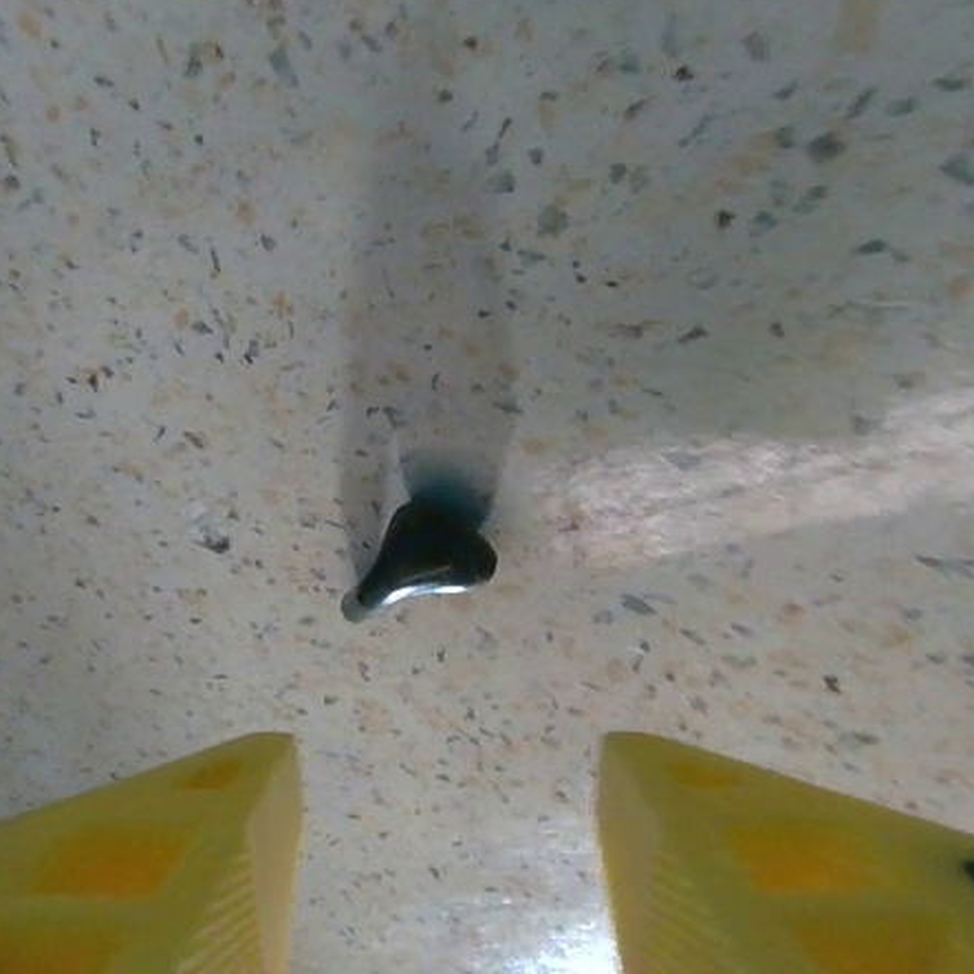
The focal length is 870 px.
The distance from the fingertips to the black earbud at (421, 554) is 3.7 cm.
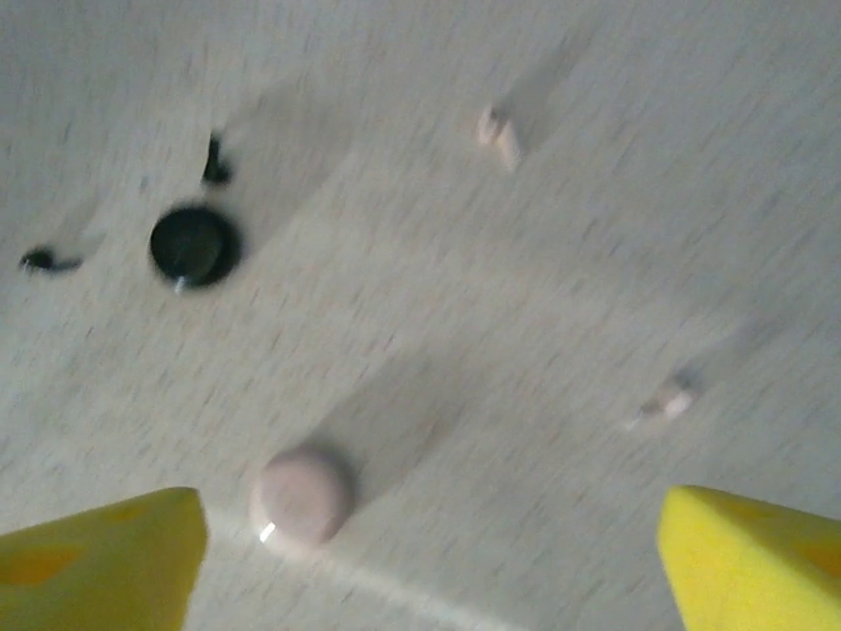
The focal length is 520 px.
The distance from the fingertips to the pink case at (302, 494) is 19.5 cm.
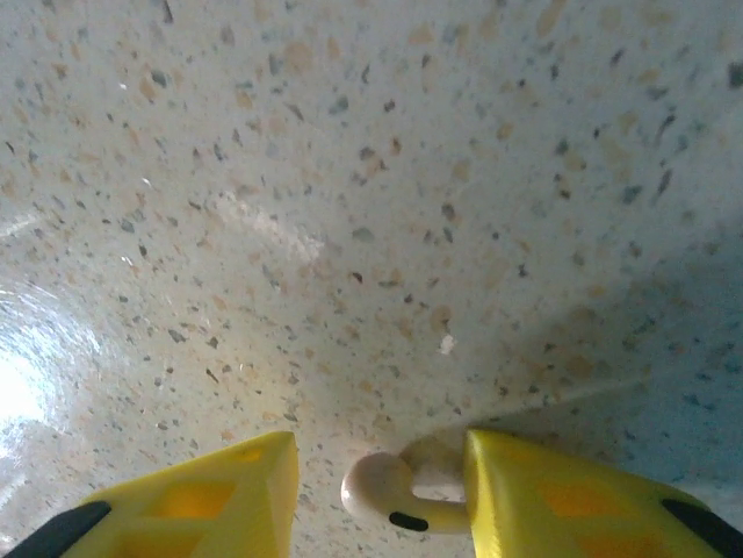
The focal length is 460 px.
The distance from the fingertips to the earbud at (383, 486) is 0.6 cm.
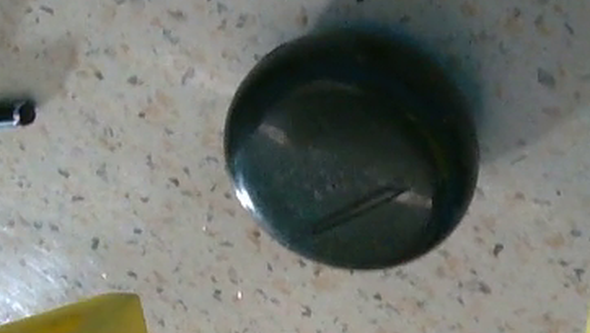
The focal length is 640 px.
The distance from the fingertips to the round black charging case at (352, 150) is 3.2 cm.
